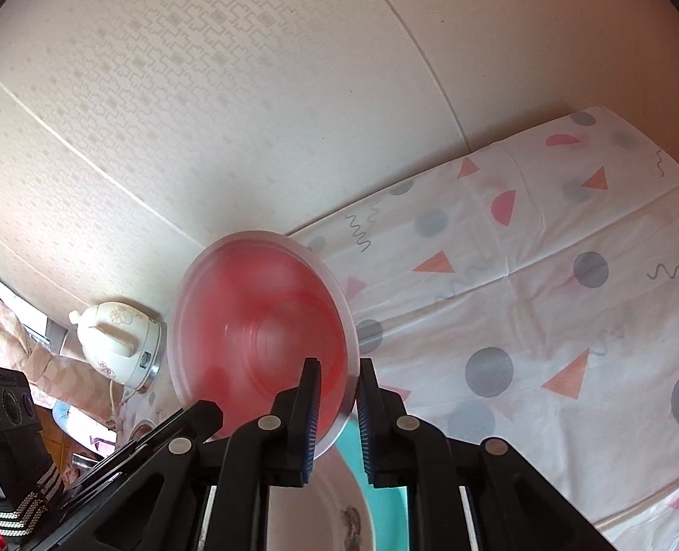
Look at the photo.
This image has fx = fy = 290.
Which is more close to camera, the surface at 454,370 or the surface at 463,168? Format: JSON -> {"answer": "surface at 454,370"}
Estimate the distance from the camera to the surface at 202,320. [centimeters] Format: JSON -> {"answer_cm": 15.7}
Estimate the distance that separates the surface at 182,354 and the surface at 454,370. [centimeters] Format: JSON -> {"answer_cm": 16.8}
Please compute the straight-line distance between the surface at 463,168 and the surface at 202,320. [centimeters] Format: JSON -> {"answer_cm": 26.4}
